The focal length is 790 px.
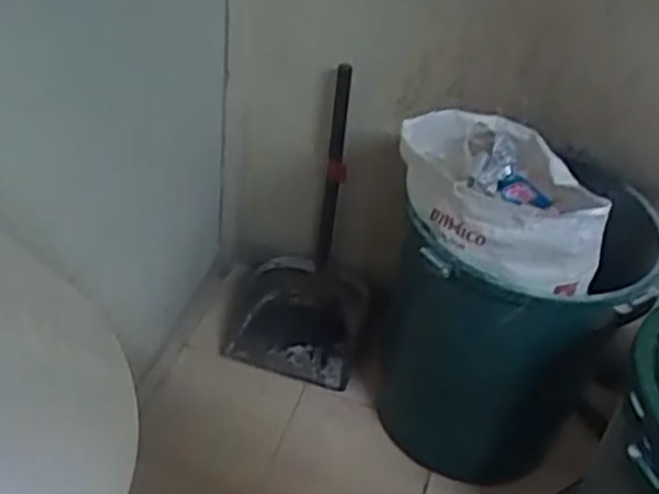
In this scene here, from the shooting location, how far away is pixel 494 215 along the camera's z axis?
1142mm

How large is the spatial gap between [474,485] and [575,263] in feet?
1.833

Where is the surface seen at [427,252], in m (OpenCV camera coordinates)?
(0.152, 0.009, 1.234)

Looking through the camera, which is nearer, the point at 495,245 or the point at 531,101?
the point at 495,245

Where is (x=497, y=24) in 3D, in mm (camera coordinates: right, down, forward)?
(275, -363, 1303)

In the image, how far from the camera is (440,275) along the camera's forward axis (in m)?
1.219

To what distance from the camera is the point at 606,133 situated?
141.1 centimetres

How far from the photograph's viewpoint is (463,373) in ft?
4.063

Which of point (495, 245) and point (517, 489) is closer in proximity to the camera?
point (495, 245)

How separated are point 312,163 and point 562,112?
50.6 centimetres

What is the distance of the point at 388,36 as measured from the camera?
1442 millimetres

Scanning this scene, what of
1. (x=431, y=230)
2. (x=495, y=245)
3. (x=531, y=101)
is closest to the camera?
(x=495, y=245)

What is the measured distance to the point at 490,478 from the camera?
4.918 feet

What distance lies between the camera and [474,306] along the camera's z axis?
1.203m

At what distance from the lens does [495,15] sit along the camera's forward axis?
1.296m

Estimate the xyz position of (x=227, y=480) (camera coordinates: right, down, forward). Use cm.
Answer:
(-18.6, 42.3, 142.7)

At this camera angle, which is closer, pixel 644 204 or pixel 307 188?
pixel 644 204

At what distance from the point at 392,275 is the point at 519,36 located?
22.72 inches

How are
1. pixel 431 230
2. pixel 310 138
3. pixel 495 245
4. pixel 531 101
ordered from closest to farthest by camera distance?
pixel 495 245 < pixel 431 230 < pixel 531 101 < pixel 310 138

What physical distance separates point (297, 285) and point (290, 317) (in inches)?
3.04

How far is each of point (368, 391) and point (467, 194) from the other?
0.624 m

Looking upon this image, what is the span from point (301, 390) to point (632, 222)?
0.718 m

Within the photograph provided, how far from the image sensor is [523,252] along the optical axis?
1.122 m
